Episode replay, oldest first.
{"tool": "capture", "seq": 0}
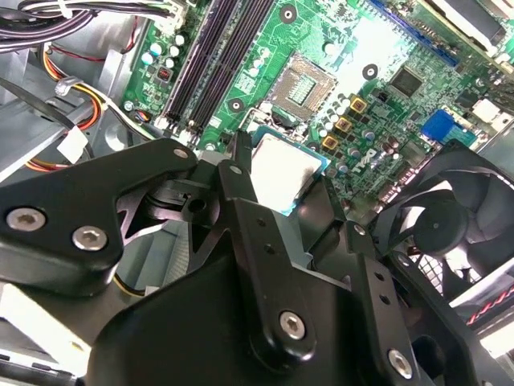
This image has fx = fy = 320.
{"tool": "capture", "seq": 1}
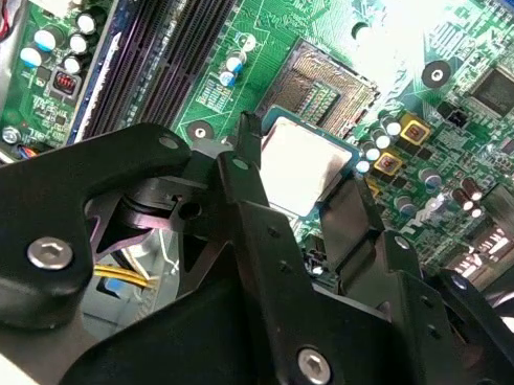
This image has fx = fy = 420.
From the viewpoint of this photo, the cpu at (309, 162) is 0.152 meters away.
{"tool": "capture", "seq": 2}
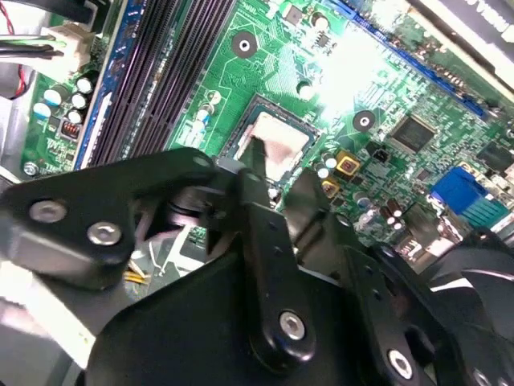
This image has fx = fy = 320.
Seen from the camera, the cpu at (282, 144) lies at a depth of 0.172 meters.
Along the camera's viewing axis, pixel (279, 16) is 0.143 meters out.
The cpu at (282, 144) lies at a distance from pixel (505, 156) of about 0.122 meters.
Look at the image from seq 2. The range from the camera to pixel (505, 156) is 0.171 meters.
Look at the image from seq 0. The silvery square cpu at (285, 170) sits 0.152 meters from the camera.
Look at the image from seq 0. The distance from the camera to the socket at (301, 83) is 0.242 meters.
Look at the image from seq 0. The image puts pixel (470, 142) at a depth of 0.237 meters.
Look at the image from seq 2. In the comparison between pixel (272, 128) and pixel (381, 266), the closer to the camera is pixel (381, 266).
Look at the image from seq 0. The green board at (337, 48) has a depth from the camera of 0.231 meters.
